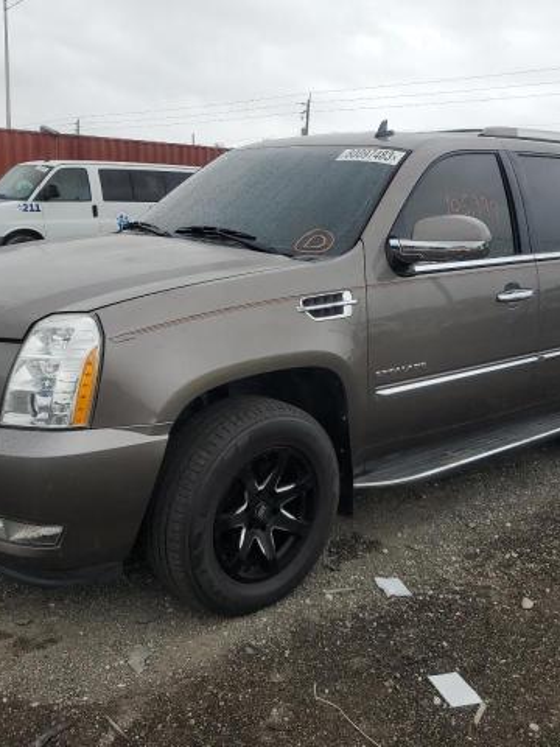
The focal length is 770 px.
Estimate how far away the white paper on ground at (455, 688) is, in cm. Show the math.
Endpoints: (428, 677), (482, 701)
Physical span ≈ 19.8 cm
Apparent span = √((482 - 428)² + (701 - 677)²) = 59 px
Depth = focal length · physical span / apparent span = 770 · 19.8 / 59 = 258.4 cm
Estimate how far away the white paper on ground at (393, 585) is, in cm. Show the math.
Endpoints: (374, 578), (411, 594)
Physical span ≈ 16.8 cm
Apparent span = √((411 - 374)² + (594 - 578)²) = 40 px
Depth = focal length · physical span / apparent span = 770 · 16.8 / 40 = 323.4 cm
